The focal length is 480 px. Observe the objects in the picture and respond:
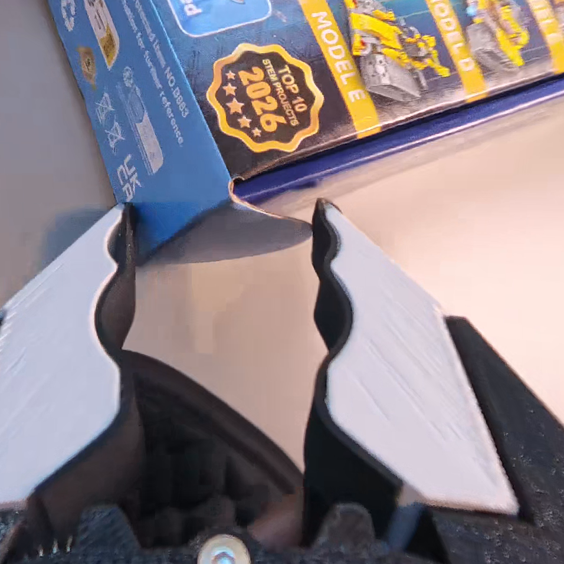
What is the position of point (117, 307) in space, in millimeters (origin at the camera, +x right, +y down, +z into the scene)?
(-35, 5, 96)

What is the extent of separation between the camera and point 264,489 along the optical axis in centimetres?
15.1

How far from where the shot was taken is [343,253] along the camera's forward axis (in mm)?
113

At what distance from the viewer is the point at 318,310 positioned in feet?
0.373

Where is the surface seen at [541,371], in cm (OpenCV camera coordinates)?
(10.9, 3.7, 22.2)

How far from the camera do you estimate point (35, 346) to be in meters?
0.081

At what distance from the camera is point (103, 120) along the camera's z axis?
0.152m

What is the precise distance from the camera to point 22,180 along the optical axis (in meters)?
0.156

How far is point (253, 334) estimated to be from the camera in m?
0.178

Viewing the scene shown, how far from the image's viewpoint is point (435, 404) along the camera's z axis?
0.079m

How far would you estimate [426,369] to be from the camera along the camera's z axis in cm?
8.5
